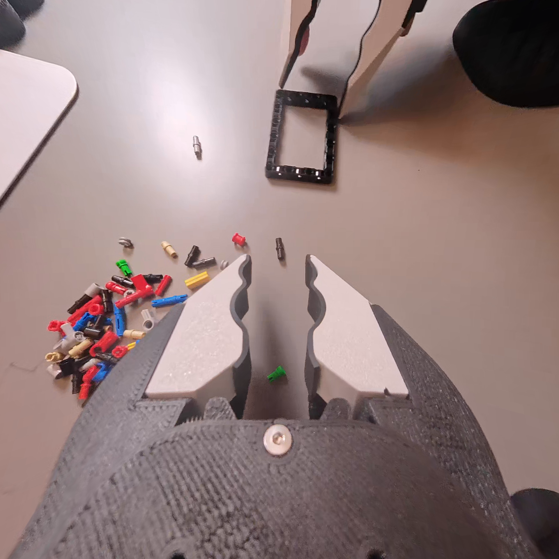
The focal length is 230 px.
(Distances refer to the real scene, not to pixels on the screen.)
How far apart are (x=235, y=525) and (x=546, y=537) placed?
0.196 m

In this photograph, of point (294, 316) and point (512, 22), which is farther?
point (512, 22)

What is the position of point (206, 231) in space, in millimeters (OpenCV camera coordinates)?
(-56, -37, 181)

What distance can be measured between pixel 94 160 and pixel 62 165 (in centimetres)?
2.5

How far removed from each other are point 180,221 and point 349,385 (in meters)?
0.169

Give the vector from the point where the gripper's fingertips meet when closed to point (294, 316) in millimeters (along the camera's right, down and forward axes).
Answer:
(11, 41, 14)

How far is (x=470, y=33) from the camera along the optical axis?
230 mm

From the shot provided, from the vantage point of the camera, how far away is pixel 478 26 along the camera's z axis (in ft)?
0.750

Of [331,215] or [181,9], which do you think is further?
[181,9]

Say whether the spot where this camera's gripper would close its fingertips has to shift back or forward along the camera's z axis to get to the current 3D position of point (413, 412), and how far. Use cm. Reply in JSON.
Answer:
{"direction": "back", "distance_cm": 9.4}

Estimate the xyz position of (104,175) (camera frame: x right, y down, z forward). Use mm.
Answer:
(-142, -84, 190)

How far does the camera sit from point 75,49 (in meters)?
0.224

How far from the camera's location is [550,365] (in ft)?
0.534

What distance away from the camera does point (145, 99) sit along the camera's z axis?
0.212 m

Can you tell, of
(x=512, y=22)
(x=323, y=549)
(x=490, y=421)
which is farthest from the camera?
(x=512, y=22)

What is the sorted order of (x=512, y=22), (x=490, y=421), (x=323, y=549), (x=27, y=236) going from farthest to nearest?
(x=512, y=22)
(x=27, y=236)
(x=490, y=421)
(x=323, y=549)

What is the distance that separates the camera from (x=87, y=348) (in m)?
0.150

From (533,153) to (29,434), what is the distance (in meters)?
0.438

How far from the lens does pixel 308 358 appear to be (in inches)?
3.13

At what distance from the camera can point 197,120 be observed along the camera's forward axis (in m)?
0.208

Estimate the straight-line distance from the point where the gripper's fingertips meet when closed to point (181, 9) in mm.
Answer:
301

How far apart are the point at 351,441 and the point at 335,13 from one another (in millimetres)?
380

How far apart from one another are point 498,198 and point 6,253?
1.269 feet

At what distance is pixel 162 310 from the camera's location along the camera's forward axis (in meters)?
0.164

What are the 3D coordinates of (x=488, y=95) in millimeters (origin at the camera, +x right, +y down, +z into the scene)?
(202, -178, 227)

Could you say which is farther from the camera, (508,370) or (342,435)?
(508,370)

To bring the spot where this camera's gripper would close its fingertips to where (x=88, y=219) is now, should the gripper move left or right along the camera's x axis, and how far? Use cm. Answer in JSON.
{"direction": "left", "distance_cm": 14.6}
